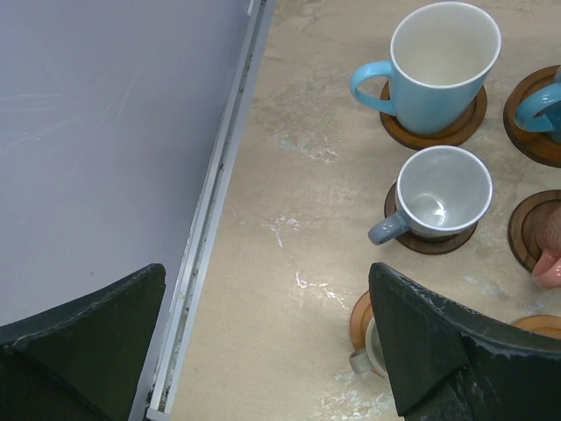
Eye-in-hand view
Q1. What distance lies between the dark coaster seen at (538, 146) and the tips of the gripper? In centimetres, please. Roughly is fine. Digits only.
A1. 33

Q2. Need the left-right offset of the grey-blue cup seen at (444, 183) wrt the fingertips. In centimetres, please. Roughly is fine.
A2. 15 to the right

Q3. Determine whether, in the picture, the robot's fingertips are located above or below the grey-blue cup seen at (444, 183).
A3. below

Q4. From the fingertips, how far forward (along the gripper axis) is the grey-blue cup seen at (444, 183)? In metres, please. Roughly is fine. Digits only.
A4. 0.15

